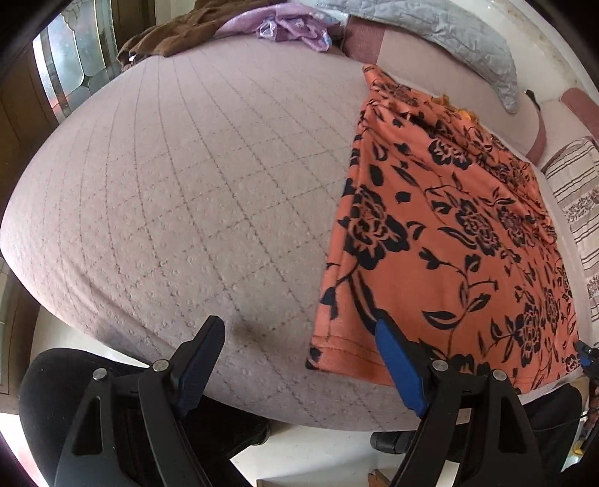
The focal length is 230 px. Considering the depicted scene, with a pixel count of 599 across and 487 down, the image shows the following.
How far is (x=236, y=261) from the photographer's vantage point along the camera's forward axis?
14.9 centimetres

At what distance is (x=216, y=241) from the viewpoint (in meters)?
0.152

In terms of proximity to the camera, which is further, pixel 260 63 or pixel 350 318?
pixel 260 63

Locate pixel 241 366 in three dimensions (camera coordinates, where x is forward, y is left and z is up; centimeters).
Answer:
(12.6, 3.6, -6.6)

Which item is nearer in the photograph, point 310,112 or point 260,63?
point 310,112

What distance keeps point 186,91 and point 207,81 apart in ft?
0.138

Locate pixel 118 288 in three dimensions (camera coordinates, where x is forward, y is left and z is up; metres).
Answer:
(0.126, 0.130, -0.022)

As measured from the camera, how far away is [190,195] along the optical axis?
0.163 meters

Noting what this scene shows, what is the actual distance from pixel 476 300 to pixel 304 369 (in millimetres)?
146

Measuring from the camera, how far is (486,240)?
18.1 cm

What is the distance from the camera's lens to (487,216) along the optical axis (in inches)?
7.88

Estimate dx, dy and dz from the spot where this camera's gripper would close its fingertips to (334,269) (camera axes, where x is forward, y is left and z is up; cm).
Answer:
(1.2, -2.1, 2.7)

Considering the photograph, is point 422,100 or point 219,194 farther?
point 422,100

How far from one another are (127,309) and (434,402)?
17.7cm

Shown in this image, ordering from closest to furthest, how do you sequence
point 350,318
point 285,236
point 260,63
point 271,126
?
point 350,318, point 285,236, point 271,126, point 260,63

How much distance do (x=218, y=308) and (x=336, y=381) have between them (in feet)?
0.289

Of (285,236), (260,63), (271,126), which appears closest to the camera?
(285,236)

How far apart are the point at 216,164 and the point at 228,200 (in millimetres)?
45

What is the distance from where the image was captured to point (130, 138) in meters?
0.184

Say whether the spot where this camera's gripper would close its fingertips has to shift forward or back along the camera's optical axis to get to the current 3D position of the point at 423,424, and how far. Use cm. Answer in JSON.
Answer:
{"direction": "back", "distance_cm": 8.4}

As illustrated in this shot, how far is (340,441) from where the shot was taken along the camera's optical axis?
0.452m

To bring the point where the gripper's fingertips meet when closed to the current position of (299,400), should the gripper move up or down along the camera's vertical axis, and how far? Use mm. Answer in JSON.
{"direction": "down", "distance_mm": 55}

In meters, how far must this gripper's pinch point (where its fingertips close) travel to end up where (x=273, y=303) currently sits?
0.021

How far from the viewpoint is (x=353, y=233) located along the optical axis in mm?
154

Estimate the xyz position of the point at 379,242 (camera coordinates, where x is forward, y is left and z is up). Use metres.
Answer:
(0.157, -0.056, 0.011)

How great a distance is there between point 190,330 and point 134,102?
34.7cm

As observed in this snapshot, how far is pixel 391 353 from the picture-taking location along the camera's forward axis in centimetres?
9.1
